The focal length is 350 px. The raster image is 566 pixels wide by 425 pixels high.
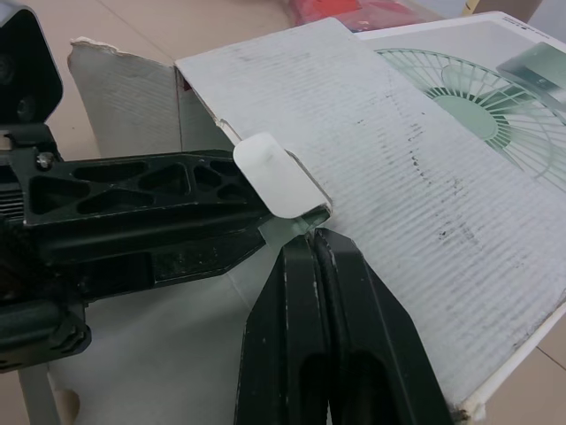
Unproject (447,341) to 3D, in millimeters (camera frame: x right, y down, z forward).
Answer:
(39, 30, 81)

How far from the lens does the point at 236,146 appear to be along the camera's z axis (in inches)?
4.13

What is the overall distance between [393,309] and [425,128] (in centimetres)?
9.0

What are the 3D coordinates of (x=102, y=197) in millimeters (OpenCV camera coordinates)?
(-44, -4, 84)

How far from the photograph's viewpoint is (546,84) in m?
0.173

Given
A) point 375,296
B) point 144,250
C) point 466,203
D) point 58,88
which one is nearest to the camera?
point 375,296

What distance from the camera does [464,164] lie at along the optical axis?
124 mm

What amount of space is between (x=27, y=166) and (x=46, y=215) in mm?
15

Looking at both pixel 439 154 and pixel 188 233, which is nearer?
pixel 188 233

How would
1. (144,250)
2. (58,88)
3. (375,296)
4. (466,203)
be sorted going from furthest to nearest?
(58,88) > (466,203) > (144,250) > (375,296)

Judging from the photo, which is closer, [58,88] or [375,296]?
[375,296]

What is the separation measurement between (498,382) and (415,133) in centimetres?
8.7

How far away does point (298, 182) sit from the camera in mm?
101

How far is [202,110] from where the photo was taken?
146mm

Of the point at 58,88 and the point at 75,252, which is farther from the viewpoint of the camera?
the point at 58,88

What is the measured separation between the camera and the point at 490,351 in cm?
8.1

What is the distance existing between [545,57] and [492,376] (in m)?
0.197

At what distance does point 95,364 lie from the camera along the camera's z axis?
0.136 metres

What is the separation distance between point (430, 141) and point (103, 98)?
0.446 feet

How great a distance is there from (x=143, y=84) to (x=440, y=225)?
124mm

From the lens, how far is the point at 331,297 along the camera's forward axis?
0.225 ft

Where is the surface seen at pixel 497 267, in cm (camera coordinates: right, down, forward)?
(6.1, 1.5, 9.7)

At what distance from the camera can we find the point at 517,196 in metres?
0.117
